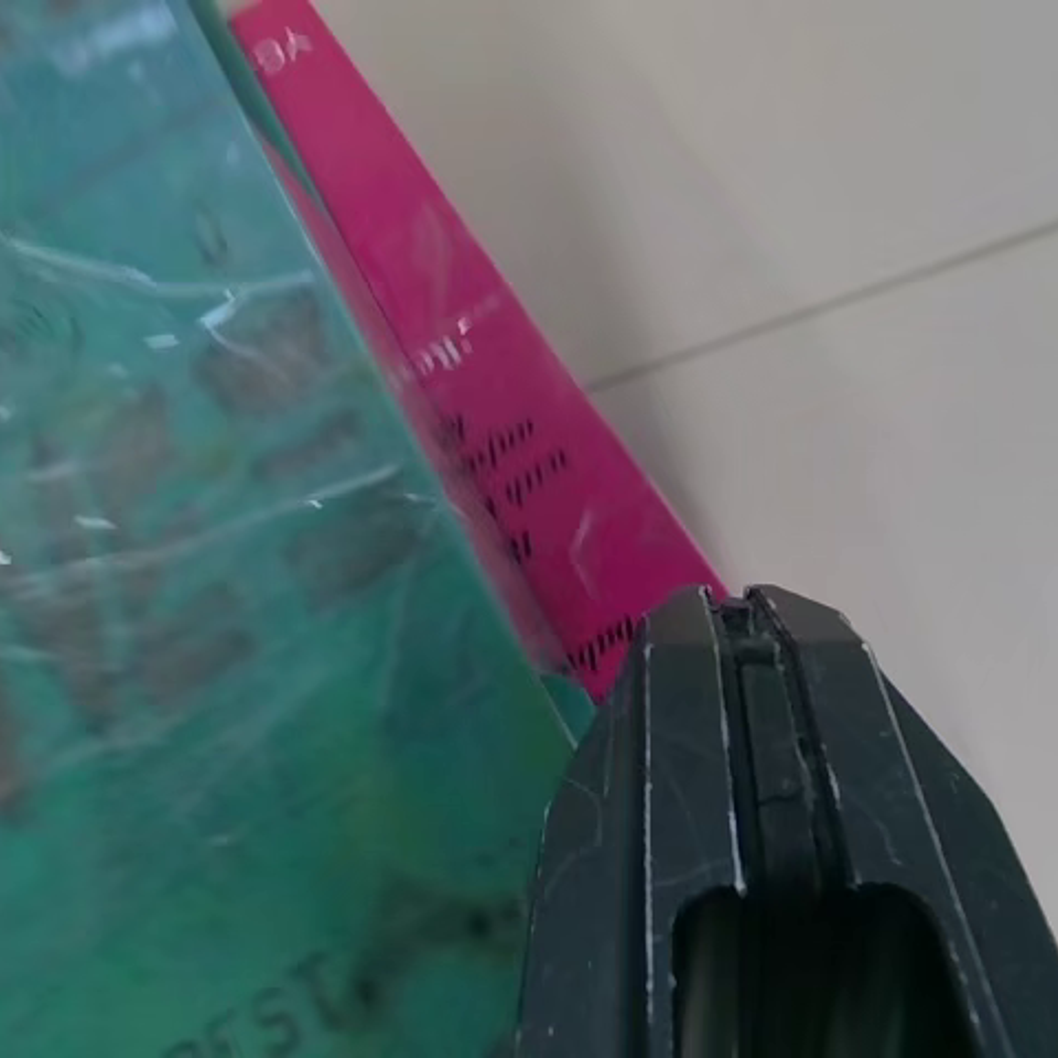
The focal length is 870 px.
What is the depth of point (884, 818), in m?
0.061
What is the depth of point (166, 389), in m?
0.122
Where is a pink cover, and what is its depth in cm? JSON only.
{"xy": [598, 545], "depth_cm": 11.7}
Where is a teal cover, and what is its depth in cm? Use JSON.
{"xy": [261, 743], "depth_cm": 10.3}
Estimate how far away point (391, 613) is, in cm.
10.7
